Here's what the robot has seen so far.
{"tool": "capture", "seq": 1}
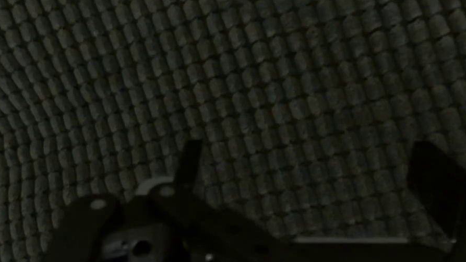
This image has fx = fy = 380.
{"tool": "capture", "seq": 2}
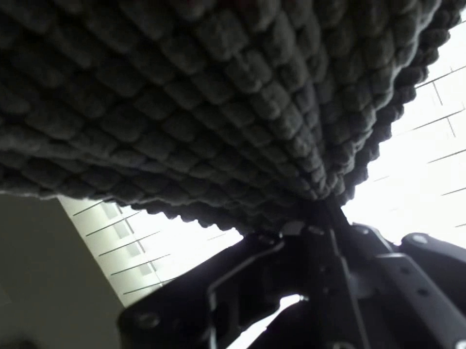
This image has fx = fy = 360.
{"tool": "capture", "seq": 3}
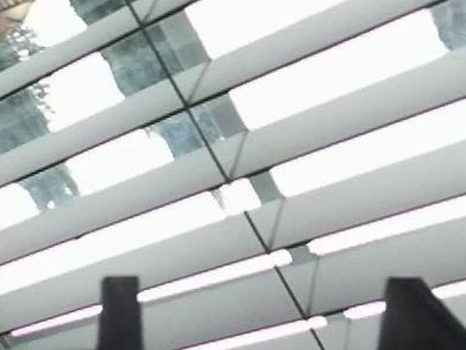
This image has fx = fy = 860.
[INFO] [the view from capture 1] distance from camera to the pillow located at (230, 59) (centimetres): 21.7
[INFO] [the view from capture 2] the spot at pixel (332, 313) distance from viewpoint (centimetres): 7.7
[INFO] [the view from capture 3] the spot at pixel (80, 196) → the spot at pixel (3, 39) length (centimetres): 10.3
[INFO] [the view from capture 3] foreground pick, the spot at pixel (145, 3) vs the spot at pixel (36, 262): spot at pixel (145, 3)
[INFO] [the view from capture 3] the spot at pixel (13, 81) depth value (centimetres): 47.3
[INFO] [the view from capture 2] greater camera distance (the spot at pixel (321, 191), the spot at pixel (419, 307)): spot at pixel (321, 191)
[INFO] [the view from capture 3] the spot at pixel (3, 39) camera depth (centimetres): 46.2
